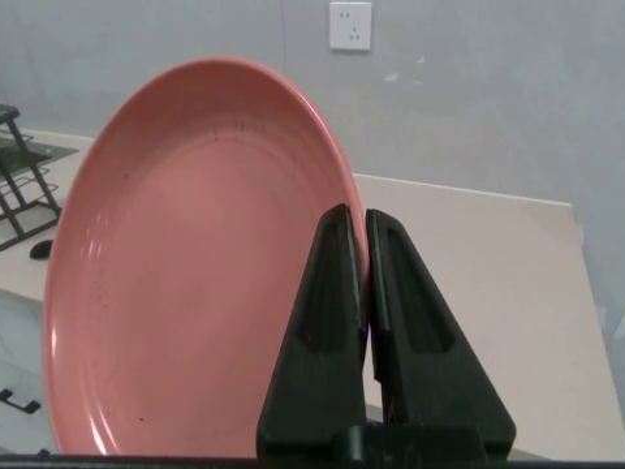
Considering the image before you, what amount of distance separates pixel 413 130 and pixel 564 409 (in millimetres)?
598

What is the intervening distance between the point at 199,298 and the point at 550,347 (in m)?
0.54

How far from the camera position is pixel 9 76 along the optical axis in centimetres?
122.6

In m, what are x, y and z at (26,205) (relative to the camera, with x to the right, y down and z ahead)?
(-0.566, -0.058, 0.857)

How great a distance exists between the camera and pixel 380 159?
3.112 ft

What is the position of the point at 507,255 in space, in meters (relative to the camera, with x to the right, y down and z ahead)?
(0.352, 0.039, 0.749)

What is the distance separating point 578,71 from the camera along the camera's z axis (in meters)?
0.73

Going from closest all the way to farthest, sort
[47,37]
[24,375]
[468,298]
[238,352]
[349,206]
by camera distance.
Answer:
[349,206] < [238,352] < [468,298] < [24,375] < [47,37]

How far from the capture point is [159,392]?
18.2 cm

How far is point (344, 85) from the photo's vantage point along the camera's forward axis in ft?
2.93

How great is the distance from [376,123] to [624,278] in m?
0.64

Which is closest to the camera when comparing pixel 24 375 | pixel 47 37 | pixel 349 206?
pixel 349 206

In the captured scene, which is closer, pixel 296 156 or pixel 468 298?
pixel 296 156

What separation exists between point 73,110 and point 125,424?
1.26 m

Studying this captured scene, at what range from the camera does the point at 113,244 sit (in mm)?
209

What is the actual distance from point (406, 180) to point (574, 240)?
35.8cm

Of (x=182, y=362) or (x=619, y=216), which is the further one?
(x=619, y=216)

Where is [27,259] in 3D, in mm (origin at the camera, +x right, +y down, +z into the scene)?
(-500, 45, 760)

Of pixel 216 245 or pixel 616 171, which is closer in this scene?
pixel 216 245

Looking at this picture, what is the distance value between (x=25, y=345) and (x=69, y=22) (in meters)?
0.78

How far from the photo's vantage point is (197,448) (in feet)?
0.53

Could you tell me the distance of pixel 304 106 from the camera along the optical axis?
0.473 feet

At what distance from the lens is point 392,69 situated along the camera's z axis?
2.766 feet
